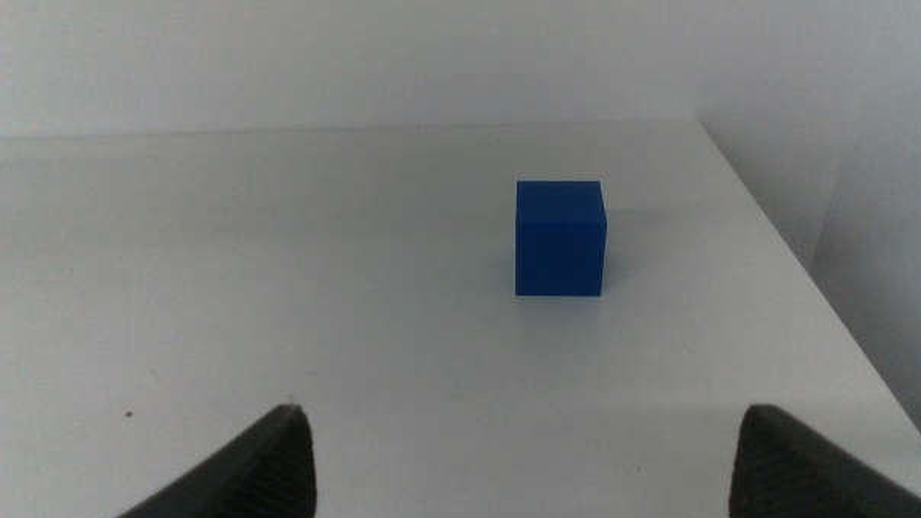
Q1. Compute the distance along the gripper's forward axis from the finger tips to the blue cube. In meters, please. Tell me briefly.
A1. About 0.26 metres.

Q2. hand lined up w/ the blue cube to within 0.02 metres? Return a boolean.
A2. False

